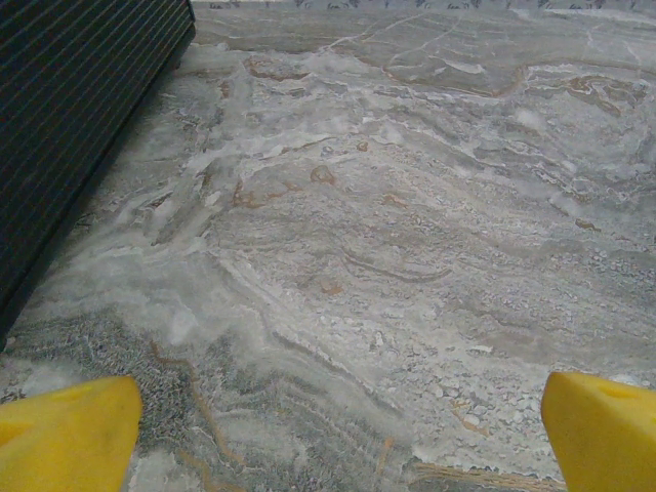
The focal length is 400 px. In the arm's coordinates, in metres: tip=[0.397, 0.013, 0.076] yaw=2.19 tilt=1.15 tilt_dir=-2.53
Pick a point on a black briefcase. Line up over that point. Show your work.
Black briefcase: pixel (72, 123)
Spot straight below the gripper: (338, 459)
Gap right in the image ≈ -0.124 m
Gap up in the image ≈ 0.130 m
Image right, in the arm's axes = (cos(yaw), sin(yaw)) = (cos(2.19), sin(2.19)) = (-0.580, 0.814)
Image up, in the arm's axes = (-sin(yaw), cos(yaw)) = (-0.814, -0.580)
Move = gap right * image right + gap up * image up = -0.124 * (-0.580, 0.814) + 0.130 * (-0.814, -0.580) = (-0.034, -0.176) m
Target = tip + move = (0.397, 0.013) + (-0.034, -0.176) = (0.363, -0.163) m
Distance to move = sqrt((-0.034)^2 + (-0.176)^2) = 0.179 m
Lined up to begin with (within 0.02 m)? 0.179 >= 0.02, so no
